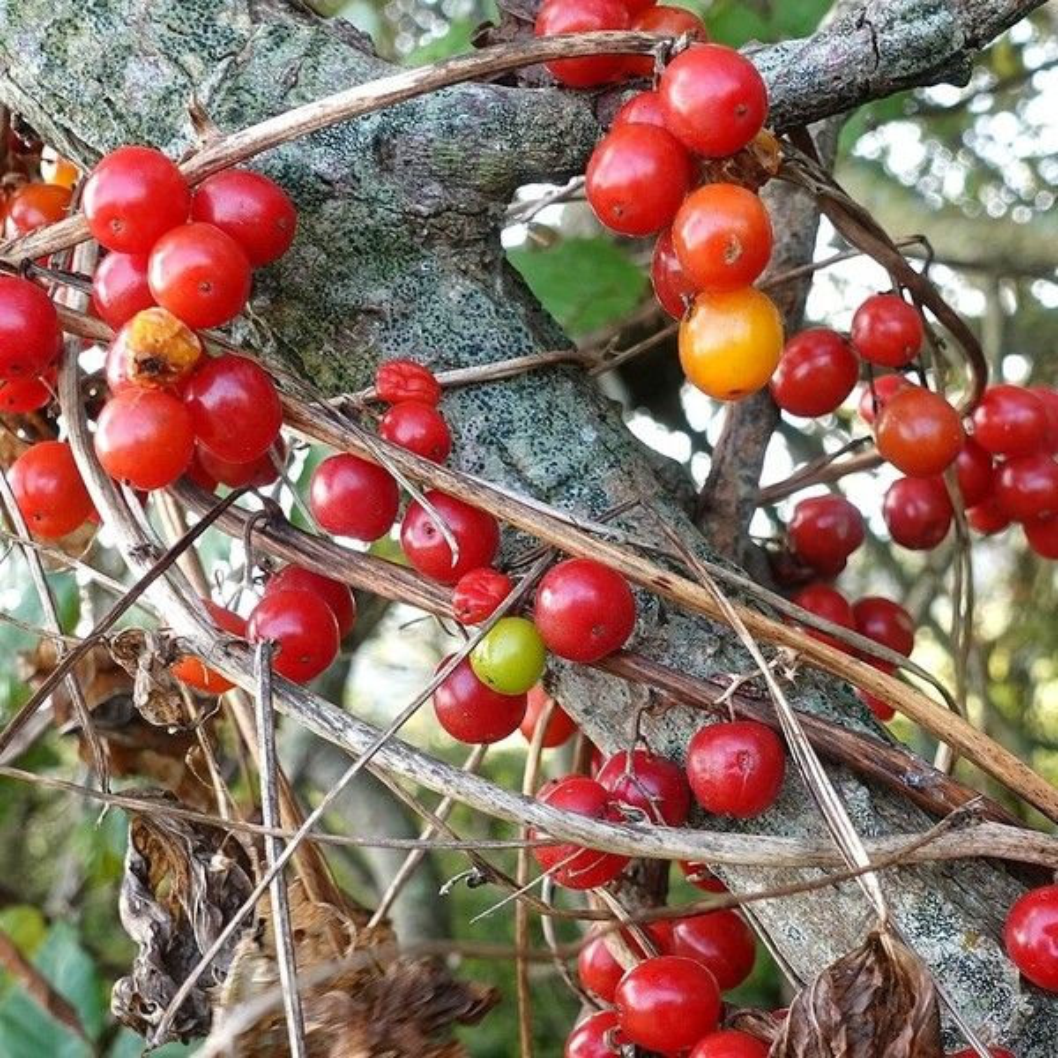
[request] I want to know how far the ripe red fruit at (570,854) is from the camera. In inches, please. Answer in JSON.
[reply] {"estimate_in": 8.5}
[request] camera to the point at (381,741) distance pls
In inches, please. Answer in JSON.
[reply] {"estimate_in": 8.0}
[request] Nearer to camera: the point at (1041,459), or the point at (245,53)? Answer in JSON.
[reply] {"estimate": "point at (245,53)"}
[request] Distance of the dried brown leaf at (175,917) from the lens in inches? Answer in JSON.
[reply] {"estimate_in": 9.0}
[request] For this image, is the point at (427,771) less than 10in away from the camera? Answer in JSON.
[reply] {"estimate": true}
